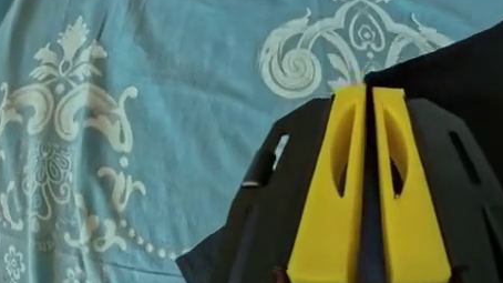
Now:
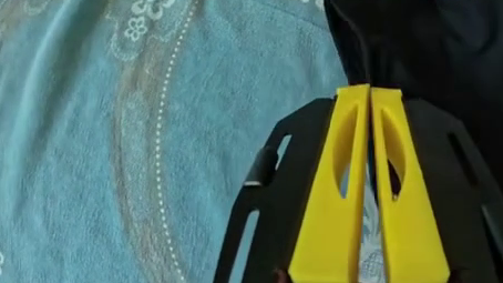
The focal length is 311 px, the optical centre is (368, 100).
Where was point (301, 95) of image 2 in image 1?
out of view
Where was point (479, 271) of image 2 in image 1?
on the gripper
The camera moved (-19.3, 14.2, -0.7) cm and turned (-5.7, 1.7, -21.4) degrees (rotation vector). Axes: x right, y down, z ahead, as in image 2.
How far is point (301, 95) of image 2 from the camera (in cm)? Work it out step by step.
Match in image 1: out of view, so can't triangulate
Depth by eye ~ 25.4 cm
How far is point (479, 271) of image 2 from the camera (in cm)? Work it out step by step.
Match in image 1: it moves with the camera, so can't triangulate
Depth by eye ~ 6.2 cm
